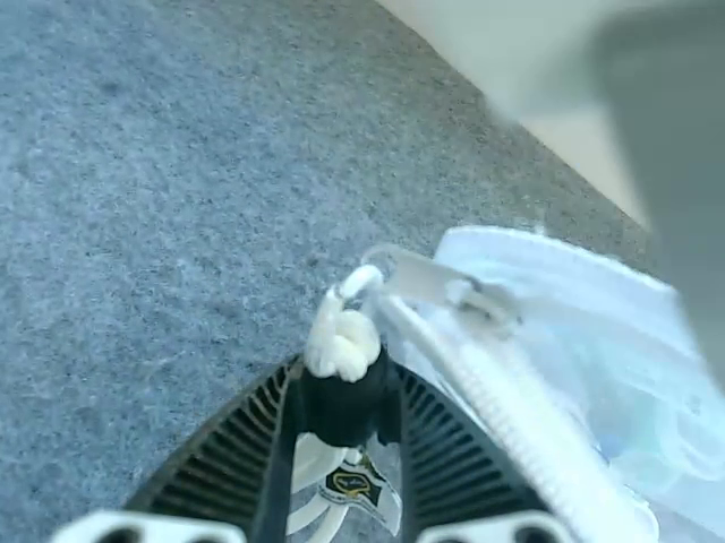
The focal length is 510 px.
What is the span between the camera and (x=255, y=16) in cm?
43.4

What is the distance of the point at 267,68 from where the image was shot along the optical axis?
39.7 cm

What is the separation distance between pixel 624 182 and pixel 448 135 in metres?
0.162

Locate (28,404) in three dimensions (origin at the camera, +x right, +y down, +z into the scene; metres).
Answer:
(-0.137, 0.053, 0.202)

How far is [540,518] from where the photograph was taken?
0.074m

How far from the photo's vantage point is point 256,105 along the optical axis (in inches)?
14.33

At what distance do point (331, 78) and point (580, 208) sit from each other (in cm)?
23.6

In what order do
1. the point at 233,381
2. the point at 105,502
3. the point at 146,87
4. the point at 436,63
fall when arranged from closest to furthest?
the point at 105,502, the point at 233,381, the point at 146,87, the point at 436,63

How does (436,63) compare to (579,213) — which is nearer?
(579,213)

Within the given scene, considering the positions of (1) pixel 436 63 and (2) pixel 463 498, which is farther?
(1) pixel 436 63

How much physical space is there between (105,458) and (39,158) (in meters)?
0.168

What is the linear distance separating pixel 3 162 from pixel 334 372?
0.252 metres

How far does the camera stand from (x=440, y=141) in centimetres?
42.2

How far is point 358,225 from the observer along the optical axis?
1.078ft

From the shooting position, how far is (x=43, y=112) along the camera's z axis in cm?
29.2

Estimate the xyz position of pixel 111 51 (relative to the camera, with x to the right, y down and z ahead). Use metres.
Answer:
(-0.177, -0.148, 0.343)

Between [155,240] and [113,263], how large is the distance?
2.4cm

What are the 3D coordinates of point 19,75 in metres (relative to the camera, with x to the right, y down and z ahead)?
(-0.212, -0.117, 0.303)

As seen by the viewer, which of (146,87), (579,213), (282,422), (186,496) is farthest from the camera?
(579,213)

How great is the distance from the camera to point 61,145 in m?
0.283

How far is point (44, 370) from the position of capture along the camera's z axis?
21.2 centimetres

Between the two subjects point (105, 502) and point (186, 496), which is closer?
point (186, 496)

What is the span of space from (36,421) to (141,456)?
0.138 ft
